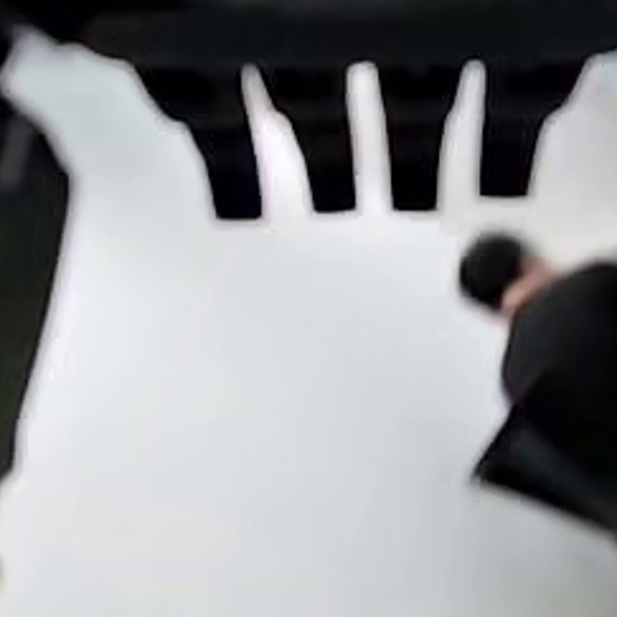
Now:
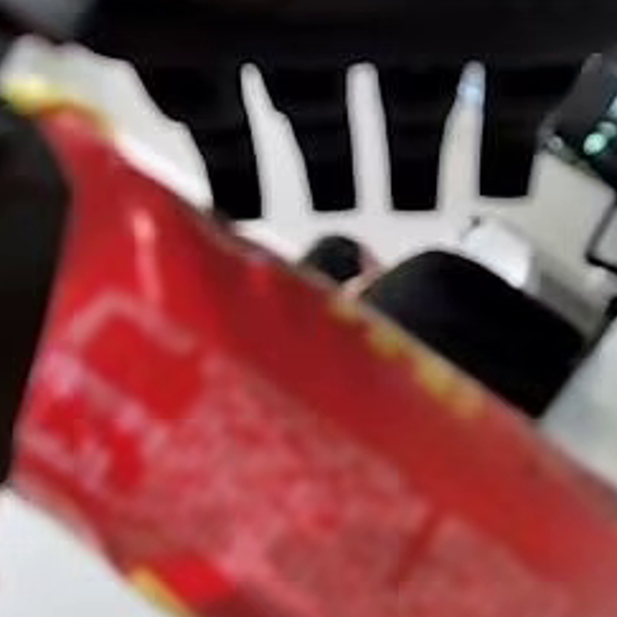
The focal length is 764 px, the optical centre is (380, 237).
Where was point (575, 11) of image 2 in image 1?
on the gripper
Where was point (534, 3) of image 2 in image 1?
on the gripper
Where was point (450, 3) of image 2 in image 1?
on the gripper
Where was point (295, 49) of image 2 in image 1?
on the gripper
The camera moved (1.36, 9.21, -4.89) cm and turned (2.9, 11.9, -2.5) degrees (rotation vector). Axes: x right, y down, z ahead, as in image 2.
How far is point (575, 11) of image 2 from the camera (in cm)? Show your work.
Same point in image 1: it moves with the camera, so can't triangulate
Depth ≈ 6.3 cm
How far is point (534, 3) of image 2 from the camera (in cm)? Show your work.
Same point in image 1: it moves with the camera, so can't triangulate
Depth ≈ 6.2 cm
